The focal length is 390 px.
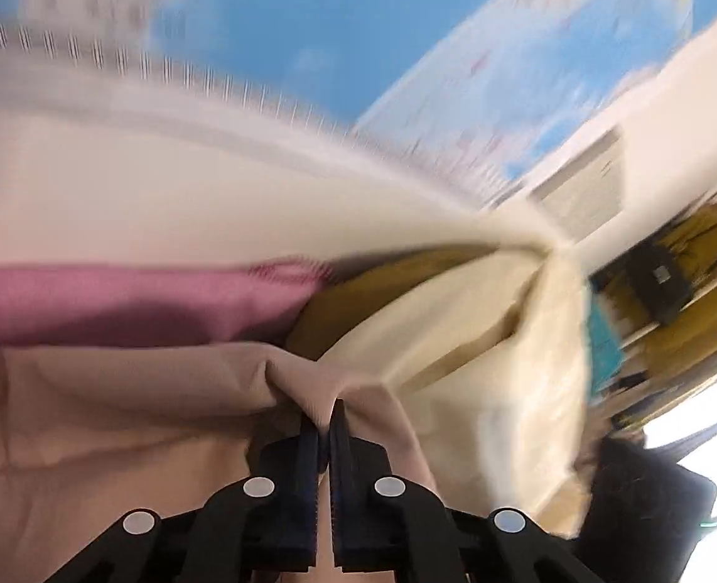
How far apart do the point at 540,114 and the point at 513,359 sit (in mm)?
137

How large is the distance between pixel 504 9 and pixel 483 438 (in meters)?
0.190

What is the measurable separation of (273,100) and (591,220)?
43.9cm

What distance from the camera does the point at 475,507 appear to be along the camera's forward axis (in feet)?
0.564

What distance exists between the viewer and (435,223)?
239 millimetres

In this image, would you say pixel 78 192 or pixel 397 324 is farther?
pixel 397 324

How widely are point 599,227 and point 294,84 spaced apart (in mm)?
515

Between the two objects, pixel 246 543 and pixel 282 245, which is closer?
pixel 246 543

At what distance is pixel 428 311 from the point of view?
7.83 inches

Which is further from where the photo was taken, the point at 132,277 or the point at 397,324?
the point at 397,324

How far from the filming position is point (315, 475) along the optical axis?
3.12 inches

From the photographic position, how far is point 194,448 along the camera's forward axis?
11.8 cm

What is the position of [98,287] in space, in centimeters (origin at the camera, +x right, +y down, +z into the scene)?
(-9.8, -0.3, 12.4)

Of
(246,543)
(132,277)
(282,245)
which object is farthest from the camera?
(282,245)

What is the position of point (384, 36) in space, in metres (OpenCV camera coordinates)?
(0.010, -0.077, 0.098)

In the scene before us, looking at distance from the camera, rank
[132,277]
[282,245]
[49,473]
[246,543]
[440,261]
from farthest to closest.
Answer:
[440,261] → [282,245] → [132,277] → [49,473] → [246,543]

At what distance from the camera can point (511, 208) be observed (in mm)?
267

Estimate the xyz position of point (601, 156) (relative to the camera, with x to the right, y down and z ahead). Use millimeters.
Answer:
(190, -106, 245)

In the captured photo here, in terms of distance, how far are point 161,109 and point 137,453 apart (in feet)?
0.367

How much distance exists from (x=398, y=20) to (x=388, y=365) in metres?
0.140

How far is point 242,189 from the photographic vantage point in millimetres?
136

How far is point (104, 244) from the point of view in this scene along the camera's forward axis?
12.1cm

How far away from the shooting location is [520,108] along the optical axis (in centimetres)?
15.8
